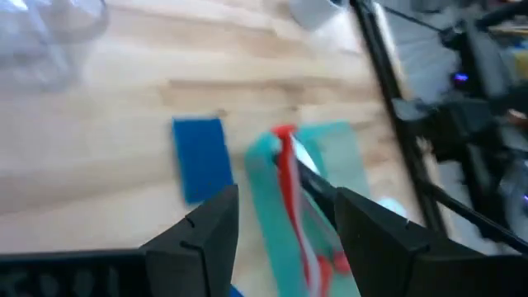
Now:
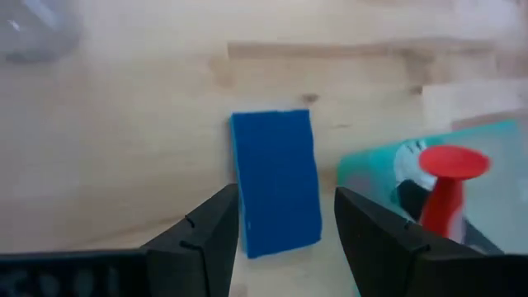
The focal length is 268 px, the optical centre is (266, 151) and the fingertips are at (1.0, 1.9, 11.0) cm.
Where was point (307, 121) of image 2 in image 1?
[220, 126]
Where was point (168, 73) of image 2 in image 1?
[131, 95]
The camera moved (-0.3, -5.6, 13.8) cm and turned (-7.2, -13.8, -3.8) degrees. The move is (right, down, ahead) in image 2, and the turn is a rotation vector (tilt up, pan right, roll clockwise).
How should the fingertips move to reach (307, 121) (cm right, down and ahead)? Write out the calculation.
Same point in image 1: (220, 126)
Lens distortion: small
Without the rotation = (220, 126) rotated by (7.2, 13.8, 3.8) degrees = (288, 91)
Shift in y = 91 - 121 = -30 px
Pixels from centre = 91 - 151 = -60 px
Depth = (focal length * move down - pixels from centre * move ahead) / shift = (268 * (-5.6) - (-60) * 13.8) / (-30) = (-1500.8 - (-828)) / (-30) = -672.8 / (-30) = 22.4 cm
Right of the camera = (x - centre x) * depth / focal length = (307 - 266) * 22.4 / 268 = 3.4 cm
Down from the camera = (y - centre y) * depth / focal length = (121 - 151) * 22.4 / 268 = -2.5 cm
Offset = (right, down, depth) - fingertips = (3.4, -2.5, 22.4) - (1.0, 1.9, 11.0) = (2.4, -4.4, 11.4) cm
Is that point where the fingertips would close? no
